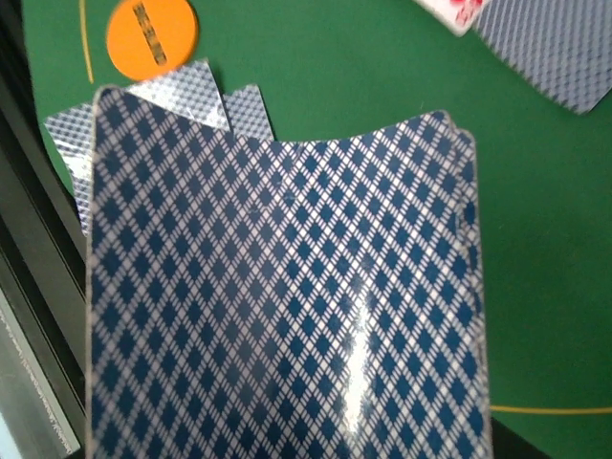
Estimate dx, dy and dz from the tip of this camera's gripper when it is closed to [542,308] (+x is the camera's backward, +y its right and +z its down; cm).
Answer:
(-5.7, 9.7, -0.2)

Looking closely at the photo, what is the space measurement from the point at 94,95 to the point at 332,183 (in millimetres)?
186

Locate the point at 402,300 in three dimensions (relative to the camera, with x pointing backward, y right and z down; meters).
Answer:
(-0.055, 0.015, 0.011)

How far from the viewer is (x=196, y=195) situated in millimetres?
56

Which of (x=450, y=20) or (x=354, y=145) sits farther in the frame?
(x=450, y=20)

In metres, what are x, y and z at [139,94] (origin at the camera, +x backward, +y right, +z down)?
(-0.174, -0.077, -0.064)

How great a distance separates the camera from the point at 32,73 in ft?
0.659

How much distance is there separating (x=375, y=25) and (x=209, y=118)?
88 mm

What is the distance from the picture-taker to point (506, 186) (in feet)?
0.516

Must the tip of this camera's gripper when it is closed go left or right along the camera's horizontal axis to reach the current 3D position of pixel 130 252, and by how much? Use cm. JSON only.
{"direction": "left", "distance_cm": 2.4}

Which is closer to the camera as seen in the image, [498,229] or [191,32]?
[498,229]

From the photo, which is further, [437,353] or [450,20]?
[450,20]

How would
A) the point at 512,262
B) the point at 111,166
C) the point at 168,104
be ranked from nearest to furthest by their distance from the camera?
the point at 111,166 < the point at 512,262 < the point at 168,104

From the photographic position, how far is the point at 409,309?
5.5 centimetres

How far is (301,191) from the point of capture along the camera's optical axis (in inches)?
2.45

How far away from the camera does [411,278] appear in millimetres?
56

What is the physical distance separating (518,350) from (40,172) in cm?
24.8

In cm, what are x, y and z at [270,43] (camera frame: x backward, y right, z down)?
(-17.8, -1.6, -8.9)

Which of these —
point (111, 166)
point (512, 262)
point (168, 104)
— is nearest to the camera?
point (111, 166)

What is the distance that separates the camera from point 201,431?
1.82 inches

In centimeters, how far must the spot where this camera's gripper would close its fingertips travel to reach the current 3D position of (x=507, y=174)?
12.0

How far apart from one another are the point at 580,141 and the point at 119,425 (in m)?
0.185

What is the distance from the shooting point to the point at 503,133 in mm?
158

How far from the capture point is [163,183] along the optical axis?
0.174 feet

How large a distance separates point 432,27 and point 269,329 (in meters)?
0.166

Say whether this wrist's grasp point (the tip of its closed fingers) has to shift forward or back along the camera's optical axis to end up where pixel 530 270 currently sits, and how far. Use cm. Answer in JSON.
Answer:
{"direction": "forward", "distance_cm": 5.9}
